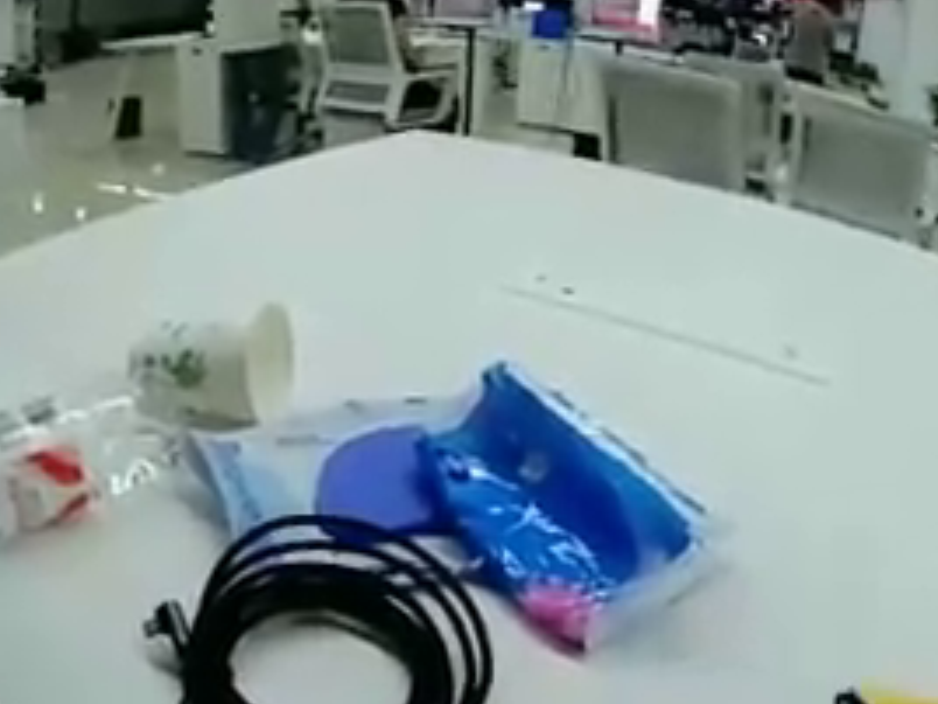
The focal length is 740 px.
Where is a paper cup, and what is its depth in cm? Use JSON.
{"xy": [201, 369], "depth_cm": 40.1}
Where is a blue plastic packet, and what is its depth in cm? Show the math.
Position in the image: (582, 534)
Edge pixels: (491, 580), (621, 443)
Span in the image = sqrt((621 - 491)^2 + (580 - 443)^2) = 189 px
Real span: about 8.6 cm
Depth = focal length * real span / span in the image = 740 * 8.6 / 189 = 33.7 cm
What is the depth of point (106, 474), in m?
0.373
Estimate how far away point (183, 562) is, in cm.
33.0
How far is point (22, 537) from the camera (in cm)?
33.3
